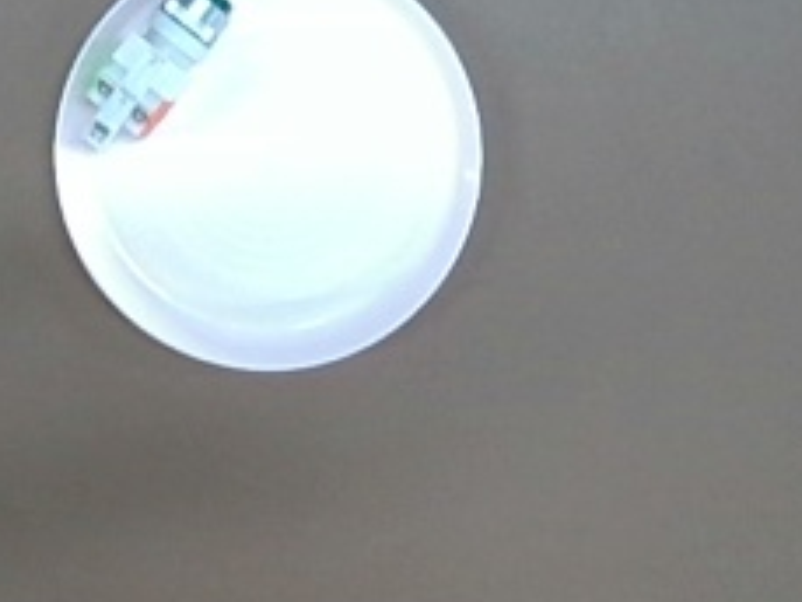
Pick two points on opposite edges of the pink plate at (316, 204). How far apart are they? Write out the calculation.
Physical size: about 18.6 cm
Edge pixels: (54, 157), (481, 157)
Apparent size = 481 - 54 = 427 px
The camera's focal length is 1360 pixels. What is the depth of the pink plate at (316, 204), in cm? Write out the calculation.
Distance from the camera = focal length * physical size / apparent size = 1360 * 18.6 / 427 = 59.2 cm
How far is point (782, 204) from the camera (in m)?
0.614
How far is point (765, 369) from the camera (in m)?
0.631
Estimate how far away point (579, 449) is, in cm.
63.8
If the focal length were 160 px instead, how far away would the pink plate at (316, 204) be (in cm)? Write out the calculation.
Distance from the camera = focal length * physical size / apparent size = 160 * 18.6 / 427 = 7.0 cm
